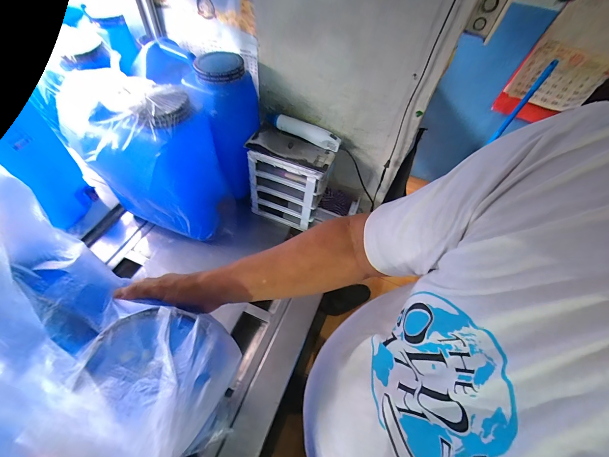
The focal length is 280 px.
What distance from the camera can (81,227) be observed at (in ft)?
2.723

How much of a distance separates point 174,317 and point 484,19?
683 mm

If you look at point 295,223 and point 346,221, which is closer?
point 346,221

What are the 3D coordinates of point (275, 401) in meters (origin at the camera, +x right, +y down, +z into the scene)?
(-0.068, 0.403, 0.647)

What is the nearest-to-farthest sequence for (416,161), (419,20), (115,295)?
1. (115,295)
2. (419,20)
3. (416,161)

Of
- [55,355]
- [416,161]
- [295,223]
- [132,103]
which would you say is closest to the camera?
[55,355]

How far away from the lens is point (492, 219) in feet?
0.665

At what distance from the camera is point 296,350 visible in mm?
715

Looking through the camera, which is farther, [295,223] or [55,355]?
[295,223]

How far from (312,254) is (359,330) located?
0.400ft

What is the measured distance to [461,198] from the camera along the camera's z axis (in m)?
0.234

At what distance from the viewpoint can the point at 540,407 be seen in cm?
15.9

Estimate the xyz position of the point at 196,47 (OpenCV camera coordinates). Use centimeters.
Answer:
(-29.2, -49.0, 75.2)

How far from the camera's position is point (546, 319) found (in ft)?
0.534

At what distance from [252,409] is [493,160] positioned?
674 mm

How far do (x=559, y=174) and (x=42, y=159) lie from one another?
1.036 metres

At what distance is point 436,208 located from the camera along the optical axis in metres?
0.258

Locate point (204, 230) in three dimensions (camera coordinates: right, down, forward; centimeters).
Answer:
(-28.8, 0.5, 79.8)

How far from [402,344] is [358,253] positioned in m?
0.138

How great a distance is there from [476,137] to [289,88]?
1.656 m

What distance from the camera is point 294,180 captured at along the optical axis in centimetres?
75.0

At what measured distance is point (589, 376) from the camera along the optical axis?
0.470 ft

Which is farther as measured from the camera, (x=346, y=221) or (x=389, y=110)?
(x=389, y=110)
